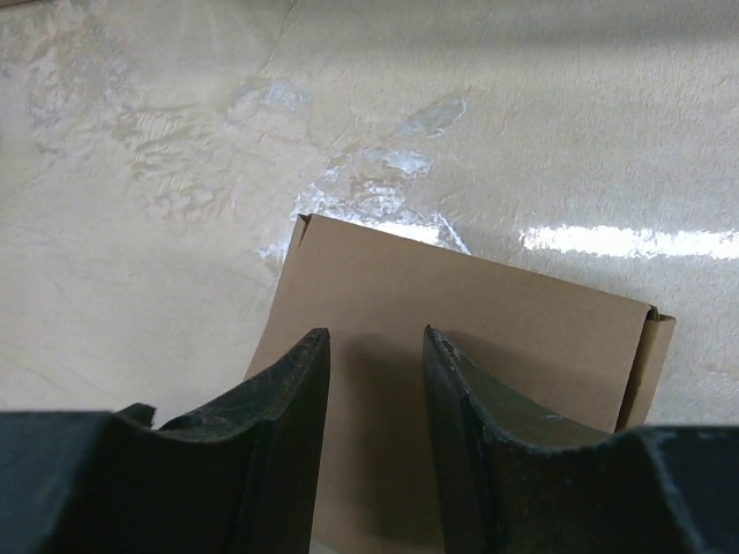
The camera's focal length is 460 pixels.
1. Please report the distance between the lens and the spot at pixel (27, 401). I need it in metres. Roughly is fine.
The spot at pixel (27, 401) sits about 0.28m away.
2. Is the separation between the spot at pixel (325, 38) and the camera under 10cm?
no
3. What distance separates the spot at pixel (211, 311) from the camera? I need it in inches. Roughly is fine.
Maybe 9in.
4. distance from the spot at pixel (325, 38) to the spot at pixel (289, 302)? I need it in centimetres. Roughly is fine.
Straight line: 12cm.
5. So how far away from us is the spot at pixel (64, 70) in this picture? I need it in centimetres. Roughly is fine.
About 27cm from the camera.
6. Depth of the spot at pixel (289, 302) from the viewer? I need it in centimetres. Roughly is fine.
Close to 18cm.
